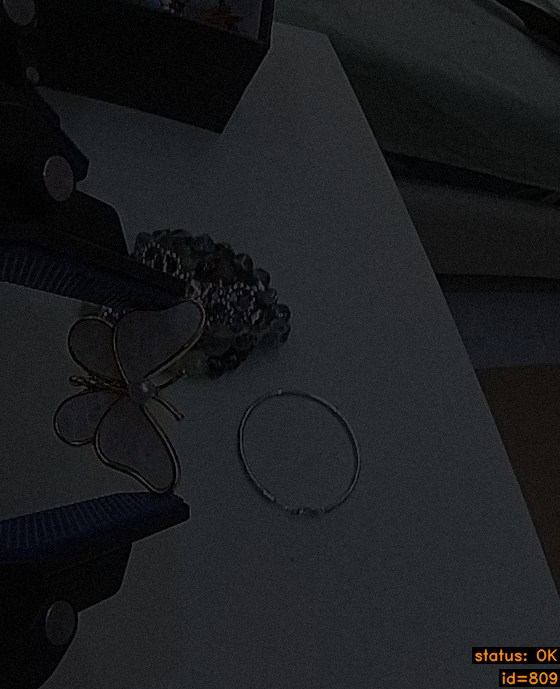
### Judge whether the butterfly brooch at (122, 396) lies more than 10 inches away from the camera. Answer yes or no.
No.

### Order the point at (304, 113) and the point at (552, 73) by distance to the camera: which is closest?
The point at (304, 113).

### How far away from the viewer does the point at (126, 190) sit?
10.2 inches.

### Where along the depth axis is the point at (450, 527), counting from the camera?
9.5 inches.

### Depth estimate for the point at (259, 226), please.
11.1 inches.

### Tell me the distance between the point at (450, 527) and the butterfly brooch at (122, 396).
6.6 inches.

